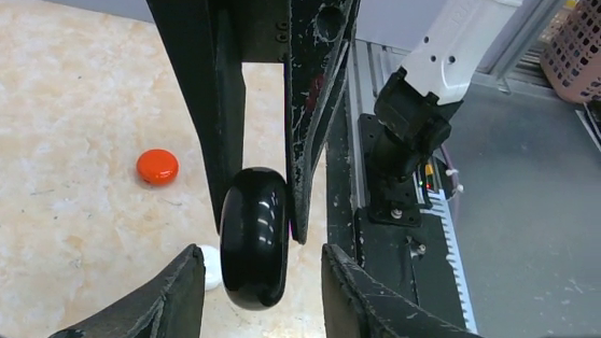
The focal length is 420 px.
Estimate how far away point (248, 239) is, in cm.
12.8
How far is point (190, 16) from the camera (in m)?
0.119
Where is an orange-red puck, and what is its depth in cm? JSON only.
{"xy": [156, 164], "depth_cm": 49.8}
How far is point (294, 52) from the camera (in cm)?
12.2
